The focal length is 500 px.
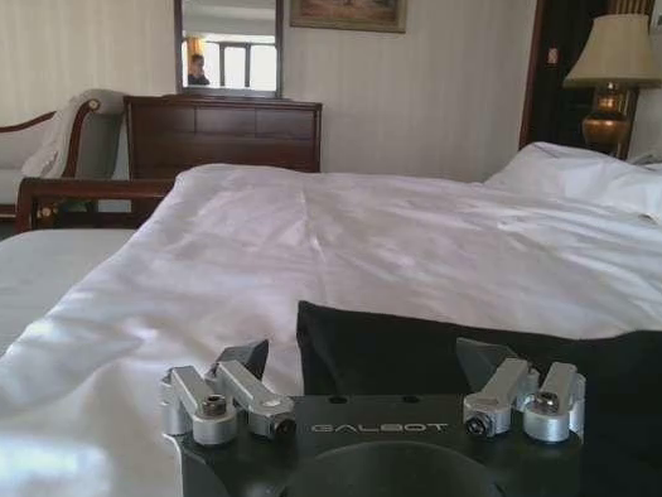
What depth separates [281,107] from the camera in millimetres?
2996

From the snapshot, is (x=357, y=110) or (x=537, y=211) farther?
(x=357, y=110)

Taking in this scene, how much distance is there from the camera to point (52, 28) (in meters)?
3.139

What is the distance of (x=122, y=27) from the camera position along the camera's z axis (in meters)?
3.189

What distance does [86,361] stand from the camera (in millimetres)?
389

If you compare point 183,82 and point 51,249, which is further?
point 183,82

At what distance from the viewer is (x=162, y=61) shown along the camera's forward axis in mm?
3272

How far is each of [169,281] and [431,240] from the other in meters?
0.416

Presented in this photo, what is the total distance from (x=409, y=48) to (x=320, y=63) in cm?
63.5

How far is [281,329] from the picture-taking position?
18.13 inches

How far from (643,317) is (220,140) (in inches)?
107.44

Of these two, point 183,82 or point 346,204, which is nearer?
point 346,204

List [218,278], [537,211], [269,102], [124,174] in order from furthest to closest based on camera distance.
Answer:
[124,174] → [269,102] → [537,211] → [218,278]

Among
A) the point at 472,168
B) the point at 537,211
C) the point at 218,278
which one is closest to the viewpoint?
the point at 218,278

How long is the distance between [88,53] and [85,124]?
858 mm

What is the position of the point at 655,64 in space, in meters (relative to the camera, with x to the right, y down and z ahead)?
(1.504, -0.852, 2.249)

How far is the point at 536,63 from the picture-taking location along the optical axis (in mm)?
3459

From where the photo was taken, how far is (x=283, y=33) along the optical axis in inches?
130.33

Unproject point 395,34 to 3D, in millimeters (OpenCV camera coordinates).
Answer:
(450, -1491, 3420)

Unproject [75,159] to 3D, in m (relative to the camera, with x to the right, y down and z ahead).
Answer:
(-1.377, -0.480, 2.674)

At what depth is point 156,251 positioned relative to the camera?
0.666 m

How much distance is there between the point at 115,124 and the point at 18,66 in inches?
33.75

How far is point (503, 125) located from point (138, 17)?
2.654 m
